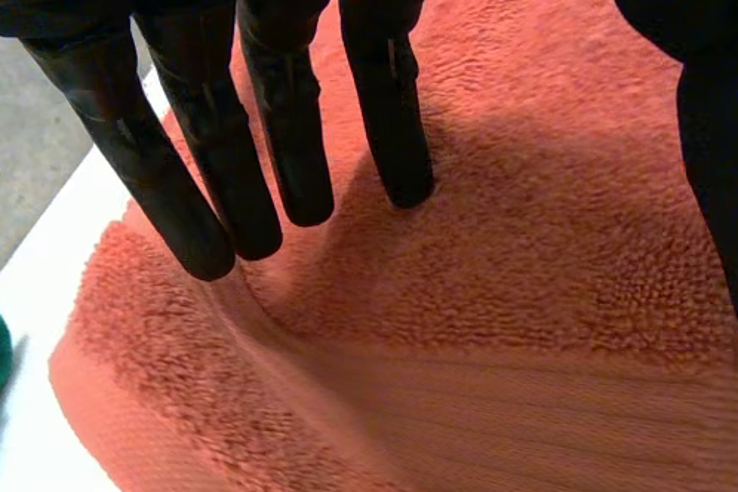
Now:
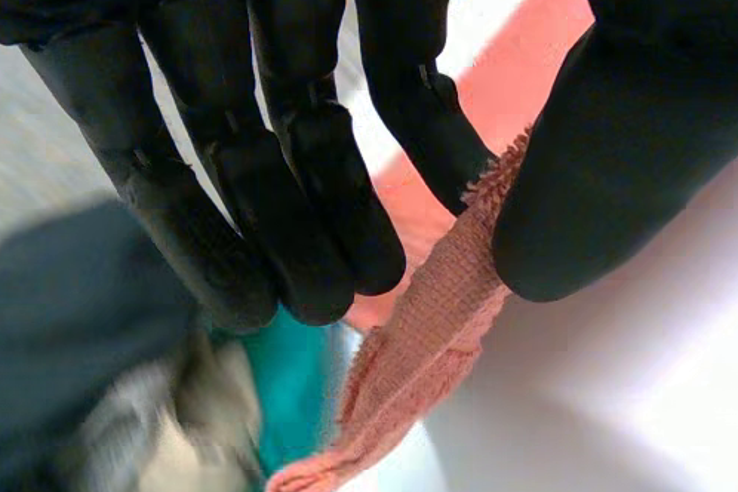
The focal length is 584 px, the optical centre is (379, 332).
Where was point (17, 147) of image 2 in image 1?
out of view
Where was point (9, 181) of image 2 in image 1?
out of view
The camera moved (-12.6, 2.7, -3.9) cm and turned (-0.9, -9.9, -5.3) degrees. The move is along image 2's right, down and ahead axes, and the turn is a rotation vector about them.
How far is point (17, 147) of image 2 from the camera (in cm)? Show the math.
In image 1: out of view, so can't triangulate
Depth by eye ≈ 53.4 cm
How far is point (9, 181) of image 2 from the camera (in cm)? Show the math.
In image 1: out of view, so can't triangulate
Depth by eye ≈ 54.0 cm
